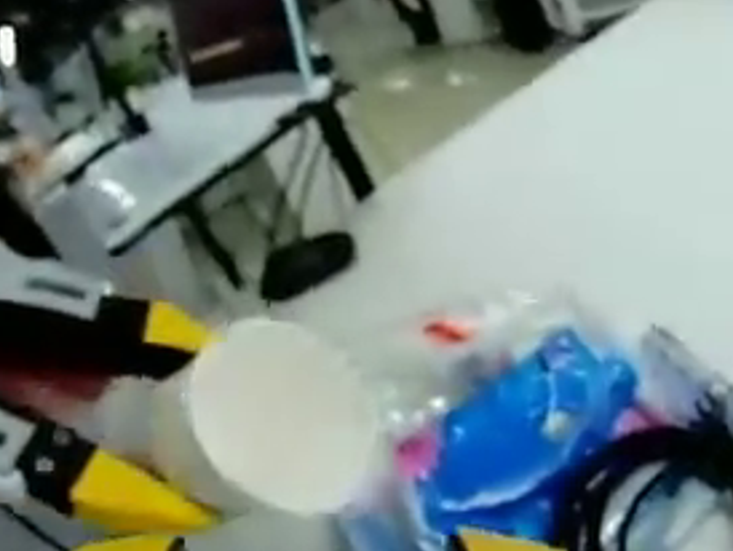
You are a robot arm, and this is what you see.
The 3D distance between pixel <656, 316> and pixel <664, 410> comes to 9.4cm.
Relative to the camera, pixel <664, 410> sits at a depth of 24.9cm.
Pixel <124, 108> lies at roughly 142.8cm from the camera.
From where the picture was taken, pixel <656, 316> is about 32.6cm away.
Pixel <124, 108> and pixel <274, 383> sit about 149.5cm from each other.
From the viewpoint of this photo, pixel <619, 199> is 44.5cm away.
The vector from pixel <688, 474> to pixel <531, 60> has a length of 350.2cm.
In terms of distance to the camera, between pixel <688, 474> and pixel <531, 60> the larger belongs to pixel <531, 60>.
